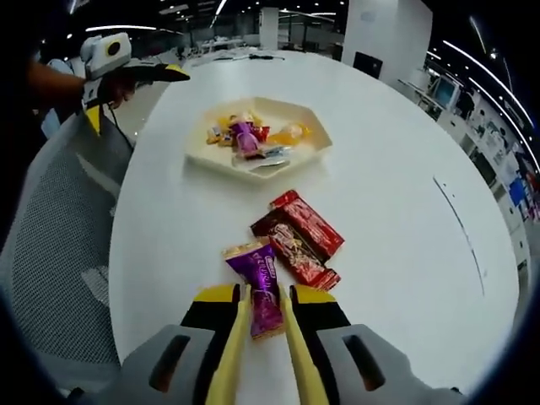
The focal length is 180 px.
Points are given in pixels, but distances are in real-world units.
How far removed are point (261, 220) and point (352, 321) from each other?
14.0 cm

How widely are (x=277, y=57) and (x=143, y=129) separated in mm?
926

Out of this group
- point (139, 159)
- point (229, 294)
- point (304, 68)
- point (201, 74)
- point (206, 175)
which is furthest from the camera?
point (304, 68)

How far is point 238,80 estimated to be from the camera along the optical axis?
480 millimetres

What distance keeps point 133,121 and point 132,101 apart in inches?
63.05

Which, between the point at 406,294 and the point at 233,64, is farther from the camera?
the point at 233,64

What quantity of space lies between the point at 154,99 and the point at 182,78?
3898 millimetres

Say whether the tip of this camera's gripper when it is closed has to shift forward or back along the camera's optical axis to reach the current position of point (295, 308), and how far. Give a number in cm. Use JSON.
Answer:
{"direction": "back", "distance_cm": 5.2}

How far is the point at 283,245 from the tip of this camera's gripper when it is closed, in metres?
0.04

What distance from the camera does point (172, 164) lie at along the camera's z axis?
0.798ft

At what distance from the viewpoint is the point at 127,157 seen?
0.27 m

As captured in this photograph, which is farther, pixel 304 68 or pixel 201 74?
pixel 304 68

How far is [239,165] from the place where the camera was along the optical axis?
217mm

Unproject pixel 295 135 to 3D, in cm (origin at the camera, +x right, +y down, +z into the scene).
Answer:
(4.3, -10.4, 24.4)

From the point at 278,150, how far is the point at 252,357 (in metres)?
0.24

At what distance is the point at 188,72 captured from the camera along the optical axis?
2.100ft

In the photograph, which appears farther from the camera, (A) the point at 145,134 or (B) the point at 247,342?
(A) the point at 145,134

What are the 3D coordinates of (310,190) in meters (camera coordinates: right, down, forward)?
(0.054, -0.021, 0.218)

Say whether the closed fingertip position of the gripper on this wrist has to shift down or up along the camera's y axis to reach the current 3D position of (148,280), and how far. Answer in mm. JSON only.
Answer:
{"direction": "down", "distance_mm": 23}

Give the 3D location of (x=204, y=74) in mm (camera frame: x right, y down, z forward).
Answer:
(-264, -564, 573)

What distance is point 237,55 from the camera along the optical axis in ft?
2.75

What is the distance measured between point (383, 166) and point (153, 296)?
372mm

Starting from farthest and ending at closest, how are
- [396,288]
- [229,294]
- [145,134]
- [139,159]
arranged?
[145,134] > [139,159] > [396,288] > [229,294]

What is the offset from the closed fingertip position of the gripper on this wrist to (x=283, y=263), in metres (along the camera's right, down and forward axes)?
(0.005, -0.001, 0.037)

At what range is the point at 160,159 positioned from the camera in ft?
0.83

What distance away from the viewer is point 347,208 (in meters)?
0.20

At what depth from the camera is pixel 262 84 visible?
0.45 m
